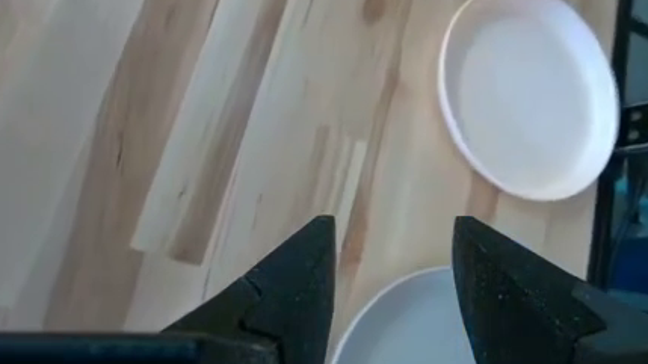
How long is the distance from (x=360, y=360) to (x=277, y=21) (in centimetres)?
24.6

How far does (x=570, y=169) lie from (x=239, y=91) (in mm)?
291

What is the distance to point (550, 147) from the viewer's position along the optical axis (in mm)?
418

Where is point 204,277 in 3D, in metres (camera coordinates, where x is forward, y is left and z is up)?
(0.317, 0.074, -0.059)

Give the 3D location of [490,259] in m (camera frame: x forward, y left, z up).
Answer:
(0.082, -0.028, -0.013)

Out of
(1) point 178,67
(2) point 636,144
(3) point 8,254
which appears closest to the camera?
(3) point 8,254

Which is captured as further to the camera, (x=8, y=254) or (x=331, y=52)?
(x=331, y=52)

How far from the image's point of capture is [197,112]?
326 mm

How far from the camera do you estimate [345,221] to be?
0.351 m

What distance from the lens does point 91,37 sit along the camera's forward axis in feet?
1.017

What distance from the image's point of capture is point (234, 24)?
1.117ft

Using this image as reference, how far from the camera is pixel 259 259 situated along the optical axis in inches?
12.96

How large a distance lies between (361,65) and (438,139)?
0.278 ft

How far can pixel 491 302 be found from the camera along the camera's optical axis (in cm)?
8.3

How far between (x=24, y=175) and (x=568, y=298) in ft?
0.999

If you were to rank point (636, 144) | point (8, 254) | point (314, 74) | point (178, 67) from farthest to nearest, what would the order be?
point (636, 144) → point (314, 74) → point (178, 67) → point (8, 254)

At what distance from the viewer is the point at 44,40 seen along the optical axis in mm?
301

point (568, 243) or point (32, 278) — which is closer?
point (32, 278)

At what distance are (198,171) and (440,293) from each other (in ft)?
0.640

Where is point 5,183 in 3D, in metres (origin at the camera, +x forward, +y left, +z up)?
(0.288, 0.180, 0.000)

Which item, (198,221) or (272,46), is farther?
(272,46)

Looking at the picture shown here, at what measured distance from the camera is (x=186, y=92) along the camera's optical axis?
0.325m

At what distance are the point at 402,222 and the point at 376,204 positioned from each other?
0.025 meters
